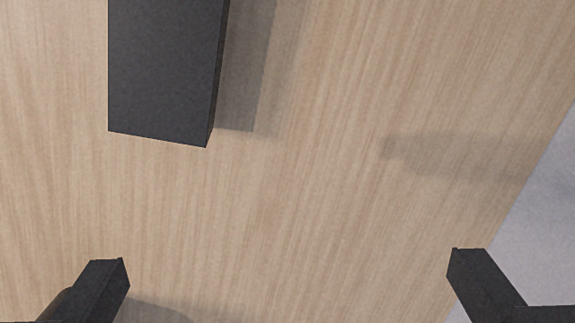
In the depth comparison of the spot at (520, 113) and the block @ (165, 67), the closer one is the block @ (165, 67).
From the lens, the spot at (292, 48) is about 22.4 cm away.
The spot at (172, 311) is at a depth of 32.1 cm.
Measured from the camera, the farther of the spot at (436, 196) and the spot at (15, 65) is the spot at (436, 196).
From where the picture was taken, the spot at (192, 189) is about 26.6 cm away.
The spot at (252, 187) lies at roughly 26.8 cm from the camera.
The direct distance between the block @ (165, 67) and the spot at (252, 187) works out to 10.9 cm.
